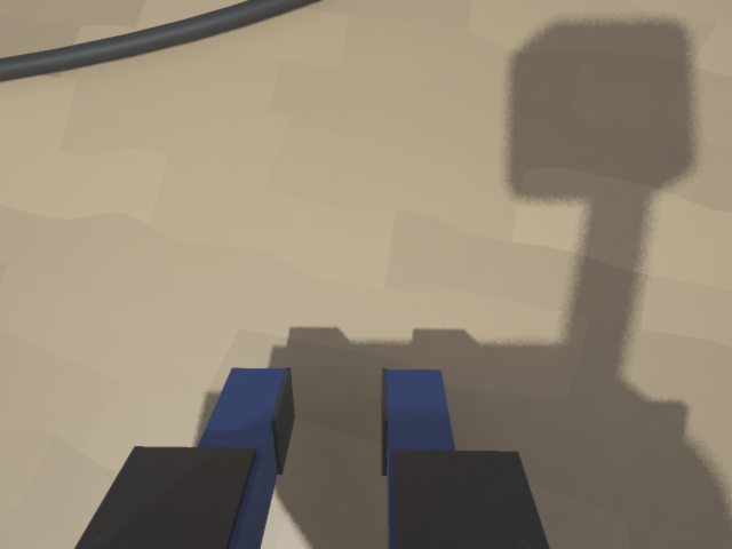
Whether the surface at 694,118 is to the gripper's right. Yes.
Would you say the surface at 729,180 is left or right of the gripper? Pretty sure it's right.
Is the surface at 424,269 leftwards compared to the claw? No.
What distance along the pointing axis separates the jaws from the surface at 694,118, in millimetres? Approx. 69 millimetres.
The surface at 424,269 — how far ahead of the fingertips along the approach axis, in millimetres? Something like 39 millimetres.
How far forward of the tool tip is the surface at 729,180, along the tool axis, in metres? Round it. That'd be 0.06 metres.
